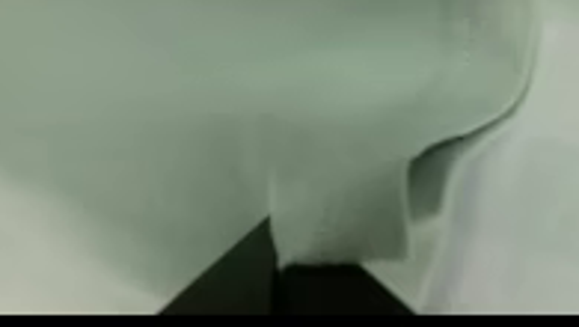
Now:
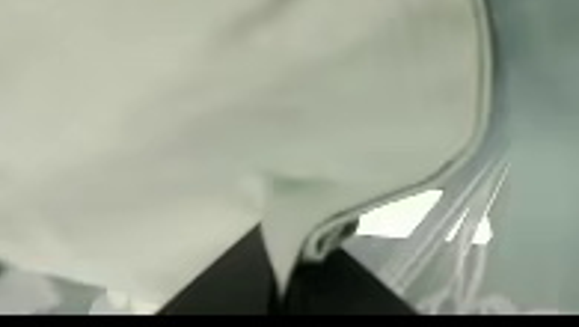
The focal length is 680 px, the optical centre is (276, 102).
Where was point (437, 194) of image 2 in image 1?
out of view
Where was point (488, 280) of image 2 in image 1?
out of view
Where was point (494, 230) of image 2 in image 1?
out of view
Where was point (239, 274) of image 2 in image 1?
on the gripper
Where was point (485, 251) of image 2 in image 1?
out of view
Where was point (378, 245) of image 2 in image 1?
out of view
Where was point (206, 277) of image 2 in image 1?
on the gripper
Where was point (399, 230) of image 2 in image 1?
out of view
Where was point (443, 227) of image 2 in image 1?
out of view
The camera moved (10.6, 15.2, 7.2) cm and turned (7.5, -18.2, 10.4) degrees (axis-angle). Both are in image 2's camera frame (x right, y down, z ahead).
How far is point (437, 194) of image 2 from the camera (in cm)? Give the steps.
In image 1: out of view, so can't triangulate
Depth by eye ≈ 19.4 cm
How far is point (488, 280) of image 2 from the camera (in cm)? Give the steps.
In image 1: out of view, so can't triangulate
Depth by eye ≈ 19.7 cm
